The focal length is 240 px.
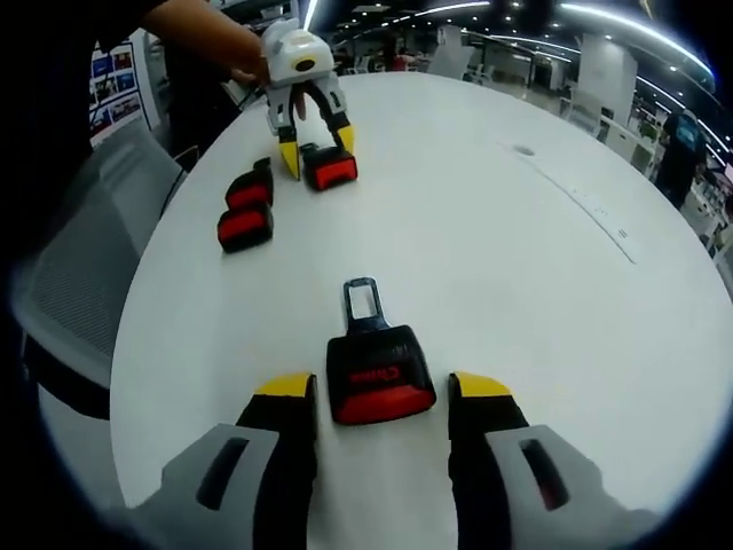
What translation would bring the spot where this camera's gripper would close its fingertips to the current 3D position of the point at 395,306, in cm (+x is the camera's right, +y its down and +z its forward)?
(1.1, -3.7, 4.4)

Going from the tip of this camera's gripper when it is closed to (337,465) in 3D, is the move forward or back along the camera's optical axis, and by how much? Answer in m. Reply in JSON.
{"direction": "back", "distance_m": 0.024}

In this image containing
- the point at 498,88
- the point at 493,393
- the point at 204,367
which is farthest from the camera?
the point at 498,88

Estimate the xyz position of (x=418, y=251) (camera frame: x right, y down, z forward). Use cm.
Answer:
(3.8, -1.7, 20.3)

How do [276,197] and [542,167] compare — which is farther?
[542,167]

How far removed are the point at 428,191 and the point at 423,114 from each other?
392 mm

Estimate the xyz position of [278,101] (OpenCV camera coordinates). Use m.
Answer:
(-0.118, -0.210, 0.229)

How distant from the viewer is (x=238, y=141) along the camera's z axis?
0.50m

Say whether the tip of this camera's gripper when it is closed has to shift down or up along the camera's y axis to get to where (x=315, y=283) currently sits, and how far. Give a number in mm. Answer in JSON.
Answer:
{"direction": "up", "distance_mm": 52}

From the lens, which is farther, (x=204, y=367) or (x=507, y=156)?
(x=507, y=156)

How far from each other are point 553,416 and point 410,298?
13.8 cm

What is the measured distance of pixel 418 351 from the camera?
0.11 metres

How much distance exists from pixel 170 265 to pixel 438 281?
297mm

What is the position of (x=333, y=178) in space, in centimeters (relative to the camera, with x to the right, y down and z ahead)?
(-4.5, -10.4, 25.5)

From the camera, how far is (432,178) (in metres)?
0.28

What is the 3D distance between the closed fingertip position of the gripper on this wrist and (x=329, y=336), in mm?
50

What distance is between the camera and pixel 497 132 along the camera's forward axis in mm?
430

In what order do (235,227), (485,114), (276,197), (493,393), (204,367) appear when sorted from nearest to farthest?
(493,393), (204,367), (235,227), (276,197), (485,114)

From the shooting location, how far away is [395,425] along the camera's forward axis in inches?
4.62

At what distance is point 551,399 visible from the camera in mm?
112

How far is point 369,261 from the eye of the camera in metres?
0.20

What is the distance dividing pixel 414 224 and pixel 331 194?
10.7 cm

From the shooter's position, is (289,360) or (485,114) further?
(485,114)

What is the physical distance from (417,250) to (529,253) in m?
0.11

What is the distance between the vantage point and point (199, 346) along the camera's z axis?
0.15m

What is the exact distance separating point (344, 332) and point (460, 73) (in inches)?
62.87

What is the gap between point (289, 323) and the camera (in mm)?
164
